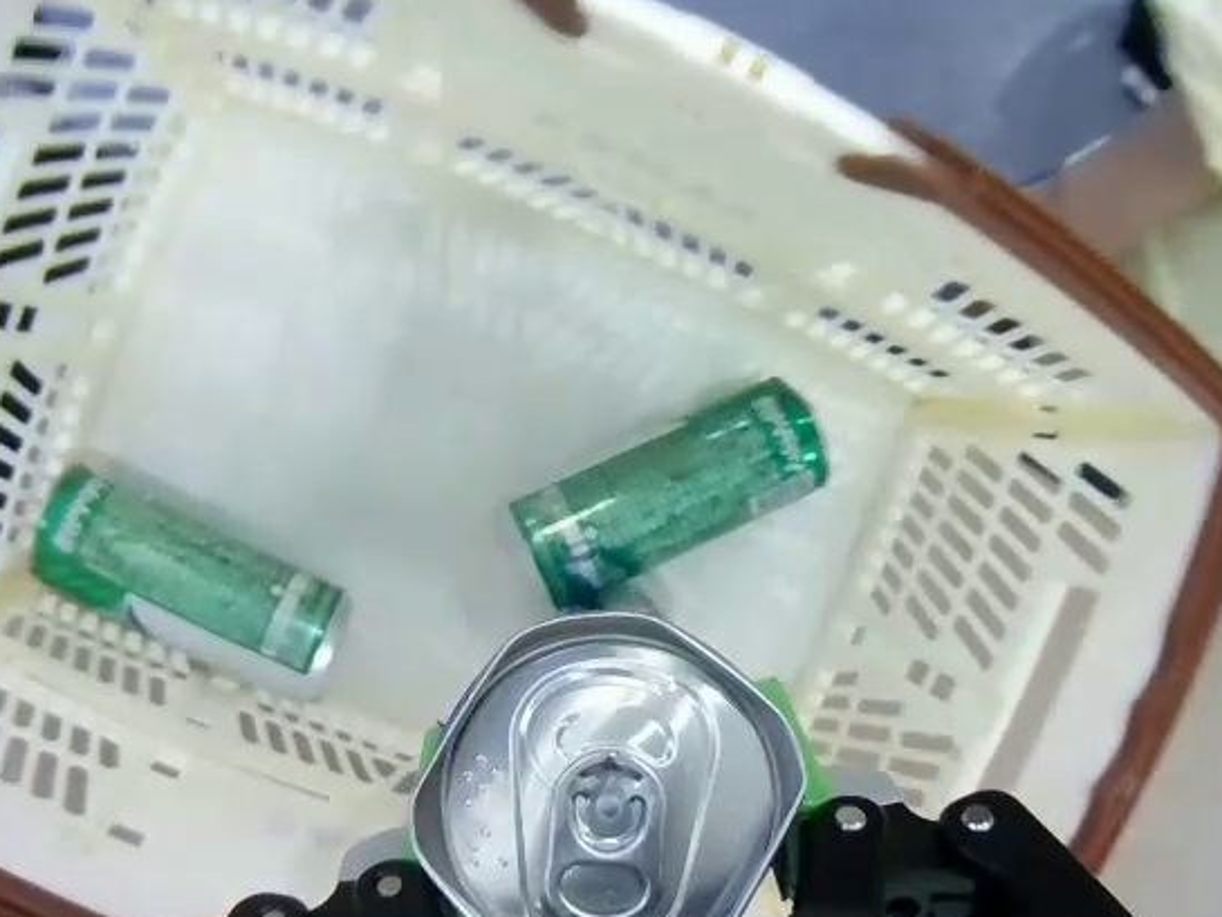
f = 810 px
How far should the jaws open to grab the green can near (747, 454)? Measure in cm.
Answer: 5 cm.
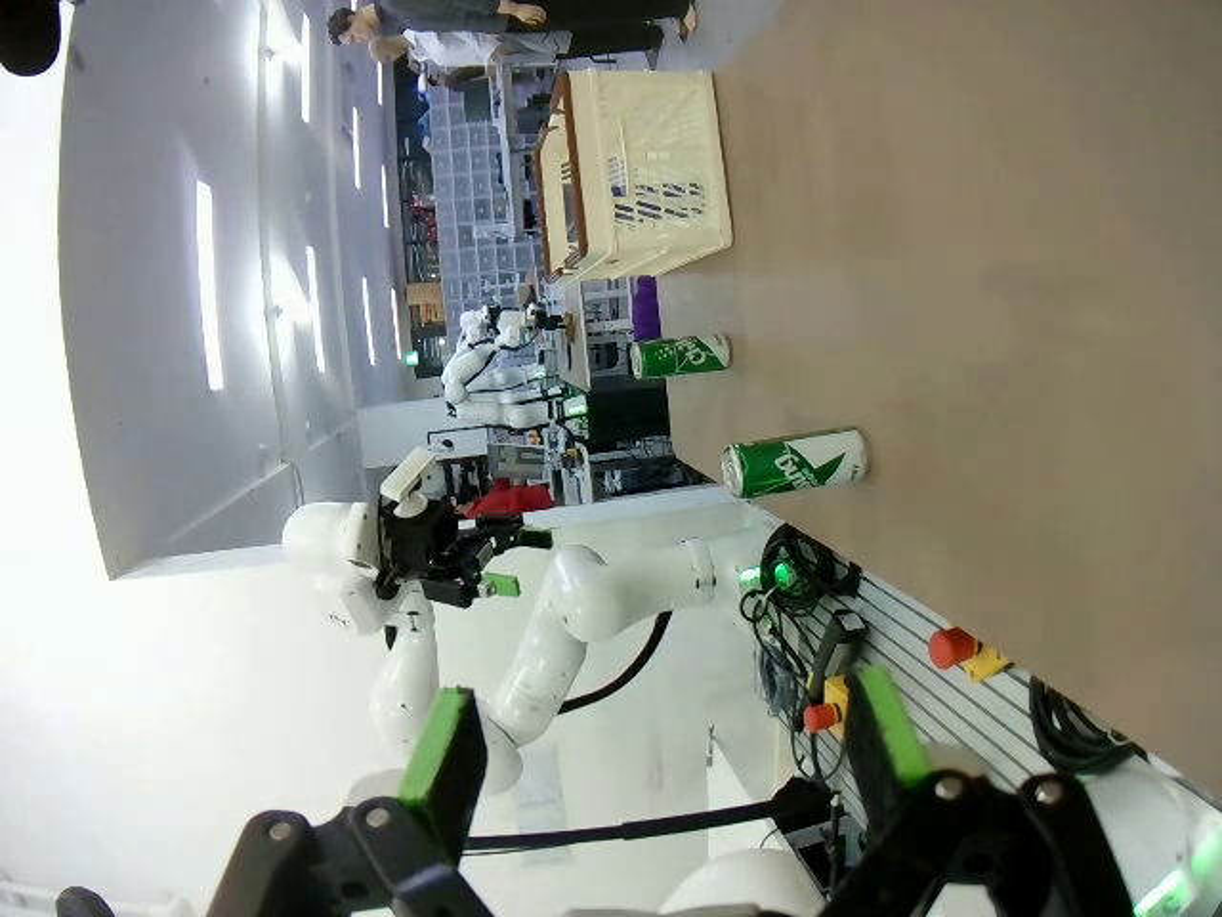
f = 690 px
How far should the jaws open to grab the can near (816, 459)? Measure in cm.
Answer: 5 cm.
